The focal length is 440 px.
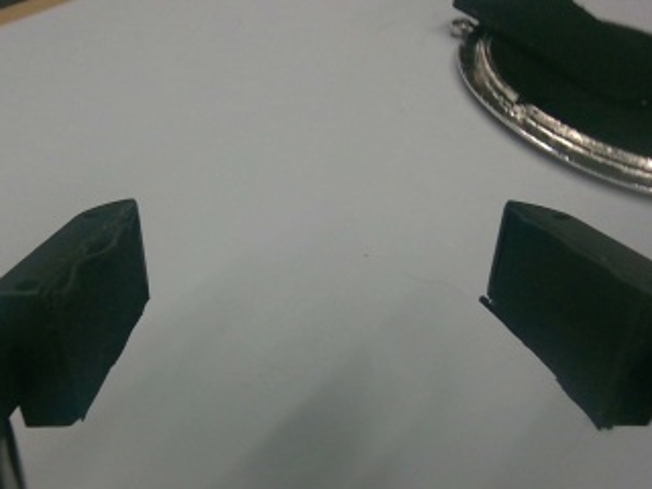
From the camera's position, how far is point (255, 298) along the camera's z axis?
0.529 feet

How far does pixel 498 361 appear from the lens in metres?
0.145

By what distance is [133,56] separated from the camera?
0.289m

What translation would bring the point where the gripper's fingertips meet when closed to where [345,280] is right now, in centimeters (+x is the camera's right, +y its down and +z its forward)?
(1.1, 1.8, 5.9)

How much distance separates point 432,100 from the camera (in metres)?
0.242

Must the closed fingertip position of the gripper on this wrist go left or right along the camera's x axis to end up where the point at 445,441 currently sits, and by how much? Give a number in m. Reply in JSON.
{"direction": "right", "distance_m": 0.038}

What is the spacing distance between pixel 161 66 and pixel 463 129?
191 mm

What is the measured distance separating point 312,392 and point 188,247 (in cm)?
7.9

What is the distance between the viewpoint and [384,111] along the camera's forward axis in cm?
23.7

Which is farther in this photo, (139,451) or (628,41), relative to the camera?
(628,41)

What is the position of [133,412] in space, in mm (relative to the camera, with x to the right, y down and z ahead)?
(-61, 53, 134)

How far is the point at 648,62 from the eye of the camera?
251mm

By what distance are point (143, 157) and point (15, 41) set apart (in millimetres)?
204

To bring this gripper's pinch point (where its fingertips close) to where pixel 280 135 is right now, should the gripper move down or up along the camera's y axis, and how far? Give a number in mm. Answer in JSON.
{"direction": "up", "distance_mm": 51}

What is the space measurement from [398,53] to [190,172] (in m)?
0.154

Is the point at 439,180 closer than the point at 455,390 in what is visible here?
No

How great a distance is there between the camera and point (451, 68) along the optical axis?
0.264 metres

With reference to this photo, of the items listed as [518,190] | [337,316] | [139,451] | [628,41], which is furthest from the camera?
[628,41]

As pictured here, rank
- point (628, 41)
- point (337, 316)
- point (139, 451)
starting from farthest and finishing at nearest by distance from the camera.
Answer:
point (628, 41) > point (337, 316) > point (139, 451)

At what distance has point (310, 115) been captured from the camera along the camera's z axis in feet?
0.774

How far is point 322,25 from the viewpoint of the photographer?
12.16 inches

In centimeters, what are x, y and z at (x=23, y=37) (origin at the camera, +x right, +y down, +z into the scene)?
(-23.1, -15.8, 31.7)

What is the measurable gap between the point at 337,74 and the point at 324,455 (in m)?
0.212

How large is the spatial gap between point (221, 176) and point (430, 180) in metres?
0.096

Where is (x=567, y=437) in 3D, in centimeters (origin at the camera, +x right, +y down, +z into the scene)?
(6.8, 5.5, 13.0)

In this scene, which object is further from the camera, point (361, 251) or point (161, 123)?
point (161, 123)

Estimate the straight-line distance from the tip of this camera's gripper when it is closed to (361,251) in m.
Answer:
0.070
